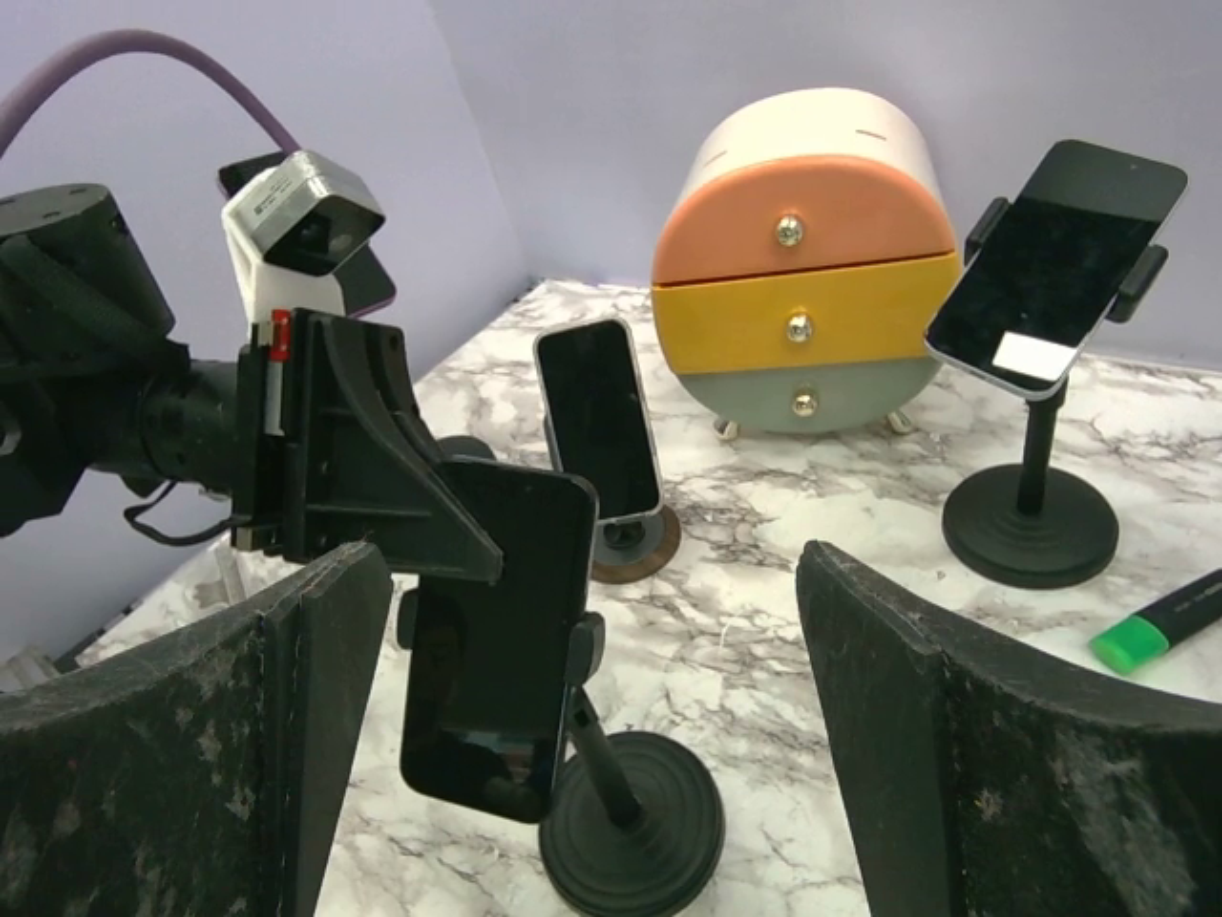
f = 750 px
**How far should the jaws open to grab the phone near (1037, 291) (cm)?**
7.1 cm

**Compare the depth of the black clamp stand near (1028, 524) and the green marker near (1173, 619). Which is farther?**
the black clamp stand

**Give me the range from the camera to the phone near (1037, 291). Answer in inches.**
15.1 in

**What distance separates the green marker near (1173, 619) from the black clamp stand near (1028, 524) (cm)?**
10.2 cm

